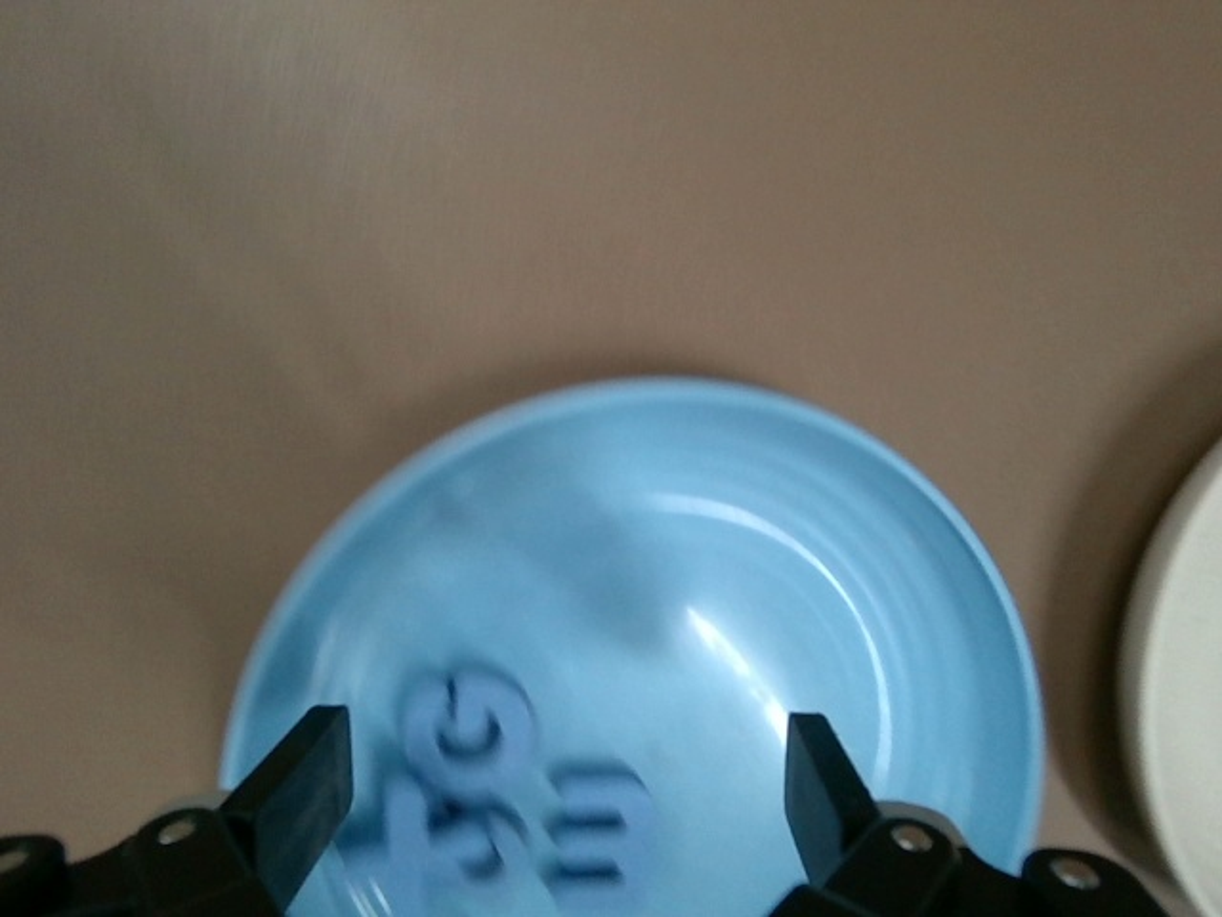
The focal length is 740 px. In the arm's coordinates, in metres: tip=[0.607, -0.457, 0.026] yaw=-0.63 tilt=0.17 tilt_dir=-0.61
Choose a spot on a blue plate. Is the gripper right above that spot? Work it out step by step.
Blue plate: at (569, 621)
Going straight down, the gripper lands at: (558, 698)
Offset right in the picture: about 0.003 m
Offset up in the picture: about 0.021 m
Picture right, in the arm's axes = (cos(yaw), sin(yaw)) = (cos(-0.63), sin(-0.63)) = (0.808, -0.589)
Picture up, in the arm's axes = (-sin(yaw), cos(yaw)) = (0.589, 0.808)
Move = offset right * picture right + offset up * picture up = 0.003 * (0.808, -0.589) + 0.021 * (0.589, 0.808) = (0.015, 0.015) m
Goal = tip + move = (0.607, -0.457) + (0.015, 0.015) = (0.622, -0.442) m
Distance to move = sqrt(0.015^2 + 0.015^2) = 0.021 m
Lined up (within 0.02 m)? 0.021 >= 0.02, so no
